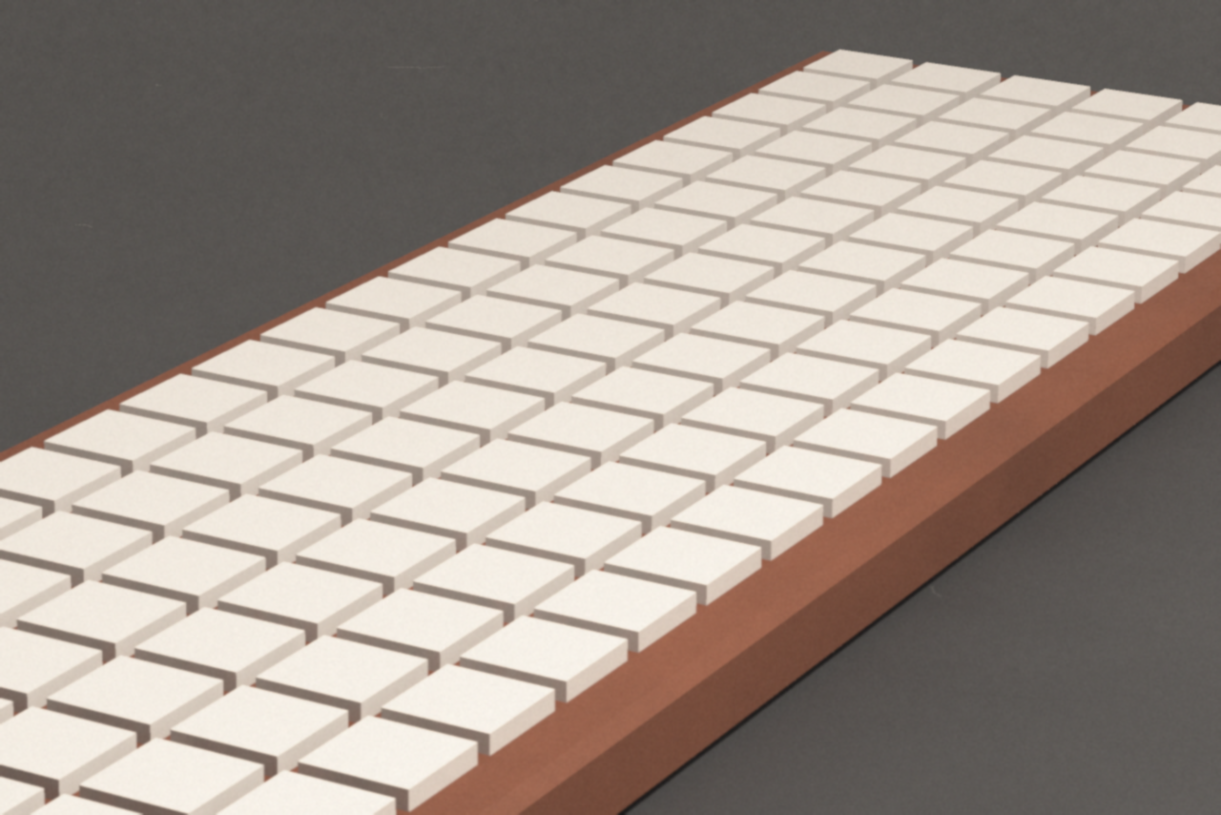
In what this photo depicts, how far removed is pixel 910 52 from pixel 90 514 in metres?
0.348

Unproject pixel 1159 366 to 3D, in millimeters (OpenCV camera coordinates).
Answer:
(89, -7, 680)

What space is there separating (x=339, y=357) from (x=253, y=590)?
0.100 m

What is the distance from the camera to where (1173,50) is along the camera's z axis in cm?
90.4

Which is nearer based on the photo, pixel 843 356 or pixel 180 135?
pixel 843 356

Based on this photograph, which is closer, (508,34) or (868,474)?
(868,474)

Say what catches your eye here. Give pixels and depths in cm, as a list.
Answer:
- keyboard (601, 453): 61.7 cm

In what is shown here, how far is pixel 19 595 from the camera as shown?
0.563 metres

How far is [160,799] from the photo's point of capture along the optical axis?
503 millimetres

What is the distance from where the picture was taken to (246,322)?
2.381 feet

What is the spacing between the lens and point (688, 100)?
0.863 metres

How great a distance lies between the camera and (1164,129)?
0.783m

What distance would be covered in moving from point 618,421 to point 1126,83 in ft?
0.915

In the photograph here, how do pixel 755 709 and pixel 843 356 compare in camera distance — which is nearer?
pixel 755 709

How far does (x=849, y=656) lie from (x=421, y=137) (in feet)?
0.889

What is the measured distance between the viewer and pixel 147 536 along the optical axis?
585mm

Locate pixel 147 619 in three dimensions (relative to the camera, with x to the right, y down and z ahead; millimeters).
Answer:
(-61, 28, 555)

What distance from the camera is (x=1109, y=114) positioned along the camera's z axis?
2.601ft
